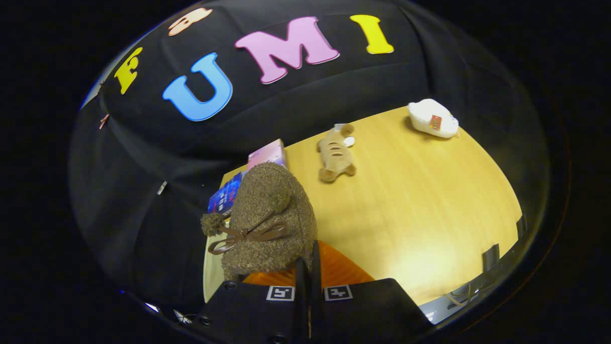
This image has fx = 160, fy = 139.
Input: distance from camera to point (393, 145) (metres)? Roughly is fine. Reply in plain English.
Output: Point (393, 145) appears at a camera distance of 0.53 m.
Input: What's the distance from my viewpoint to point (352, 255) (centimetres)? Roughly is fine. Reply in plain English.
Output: The range from the camera to point (352, 255) is 33 cm.
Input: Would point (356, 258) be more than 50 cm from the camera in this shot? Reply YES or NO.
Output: NO
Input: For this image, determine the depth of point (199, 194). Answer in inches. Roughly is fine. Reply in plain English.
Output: The range from the camera to point (199, 194) is 38 in.
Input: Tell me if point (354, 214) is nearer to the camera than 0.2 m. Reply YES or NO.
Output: NO
